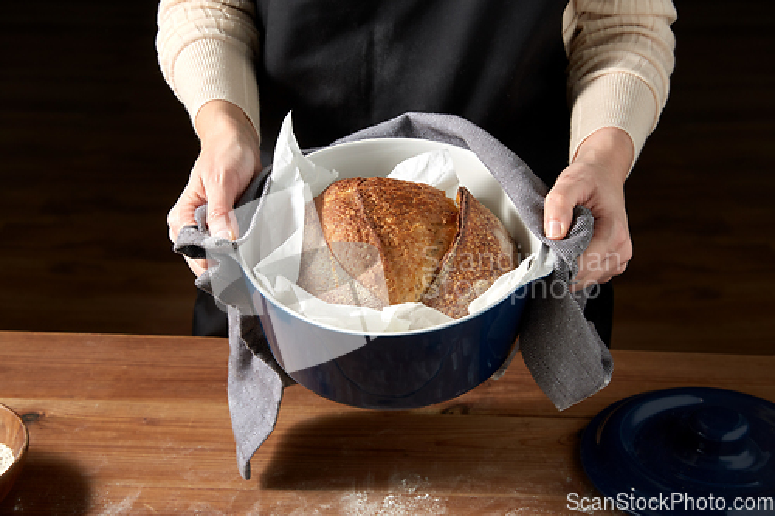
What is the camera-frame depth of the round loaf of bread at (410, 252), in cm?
67.4
